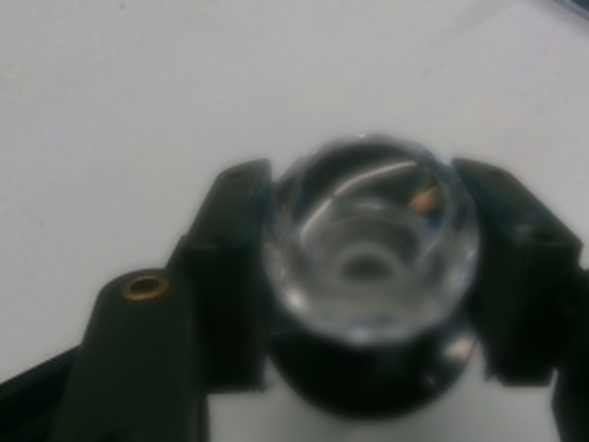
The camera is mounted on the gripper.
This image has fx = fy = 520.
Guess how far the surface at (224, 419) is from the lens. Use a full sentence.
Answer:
The range from the camera to the surface at (224, 419) is 17.0 cm.
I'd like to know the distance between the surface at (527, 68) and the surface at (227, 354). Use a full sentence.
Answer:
The actual distance between the surface at (527, 68) and the surface at (227, 354) is close to 19.6 cm.
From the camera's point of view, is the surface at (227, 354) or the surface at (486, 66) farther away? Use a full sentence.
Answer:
Between the surface at (486, 66) and the surface at (227, 354), the one lying at greater depth is the surface at (486, 66).
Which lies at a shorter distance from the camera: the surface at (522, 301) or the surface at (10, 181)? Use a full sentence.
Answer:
Of the surface at (522, 301) and the surface at (10, 181), the shallower in depth is the surface at (522, 301).
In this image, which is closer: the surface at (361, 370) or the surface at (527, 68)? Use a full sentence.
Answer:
Of the two, the surface at (361, 370) and the surface at (527, 68), the one nearest the camera is the surface at (361, 370).
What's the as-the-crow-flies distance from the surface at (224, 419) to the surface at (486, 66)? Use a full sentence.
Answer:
Taking depth into account, the surface at (224, 419) and the surface at (486, 66) are 17.9 cm apart.
